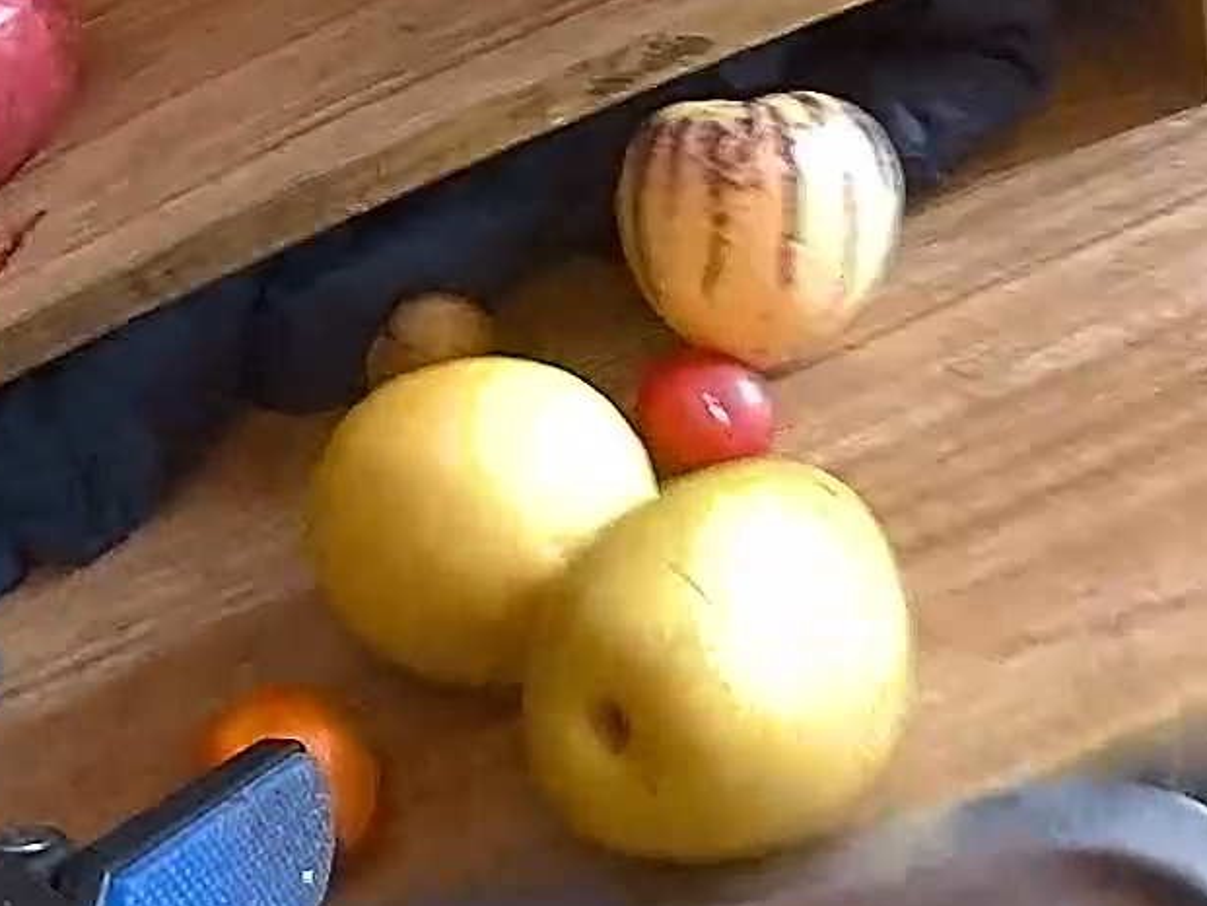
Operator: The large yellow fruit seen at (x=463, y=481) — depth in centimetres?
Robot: The camera sees the large yellow fruit seen at (x=463, y=481) at a depth of 22.3 centimeters.
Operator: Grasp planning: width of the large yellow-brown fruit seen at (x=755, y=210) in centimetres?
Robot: The large yellow-brown fruit seen at (x=755, y=210) measures 5.1 centimeters across.
